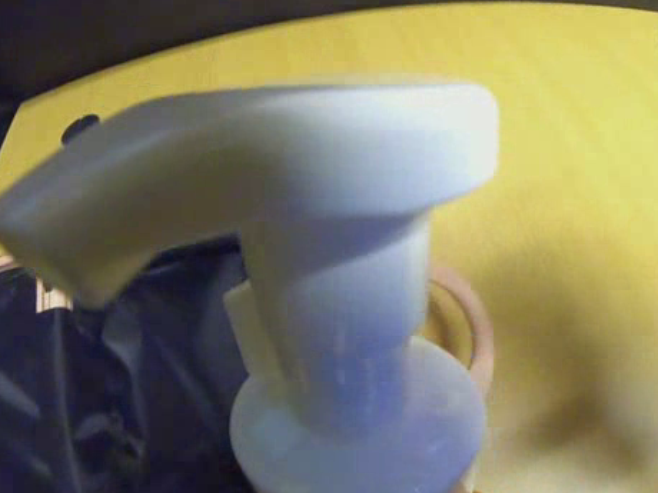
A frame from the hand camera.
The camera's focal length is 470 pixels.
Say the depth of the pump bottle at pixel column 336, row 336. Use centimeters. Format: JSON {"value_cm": 6.4}
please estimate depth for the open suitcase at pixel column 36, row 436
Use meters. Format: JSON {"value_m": 0.276}
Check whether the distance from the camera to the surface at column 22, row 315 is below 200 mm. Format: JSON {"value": false}
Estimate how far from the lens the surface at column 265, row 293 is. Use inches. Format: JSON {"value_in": 2.5}
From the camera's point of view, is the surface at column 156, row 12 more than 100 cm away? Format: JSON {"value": false}
